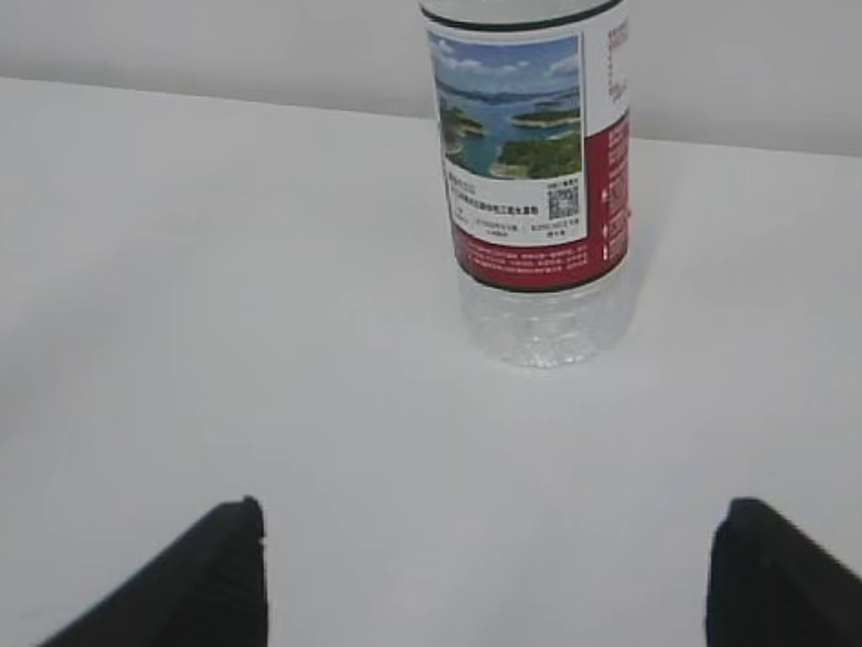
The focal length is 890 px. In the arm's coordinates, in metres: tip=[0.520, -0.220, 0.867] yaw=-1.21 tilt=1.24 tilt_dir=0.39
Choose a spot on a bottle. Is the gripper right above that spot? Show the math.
Bottle: at (531, 160)
Spot straight below the gripper: below the picture
Gap right in the picture ≈ 0.015 m
Gap up in the picture ≈ 0.162 m
Picture right, in the arm's axes = (cos(yaw), sin(yaw)) = (cos(-1.21), sin(-1.21)) = (0.353, -0.936)
Picture up, in the arm's axes = (-sin(yaw), cos(yaw)) = (0.936, 0.353)
Move = gap right × picture right + gap up × picture up = 0.015 × (0.353, -0.936) + 0.162 × (0.936, 0.353) = (0.157, 0.043) m
Goal = tip + move = (0.520, -0.220) + (0.157, 0.043) = (0.677, -0.177) m
Length of the move = √(0.157² + 0.043²) = 0.163 m
Lined up (within 0.02 m)? 0.163 ≥ 0.02, so no
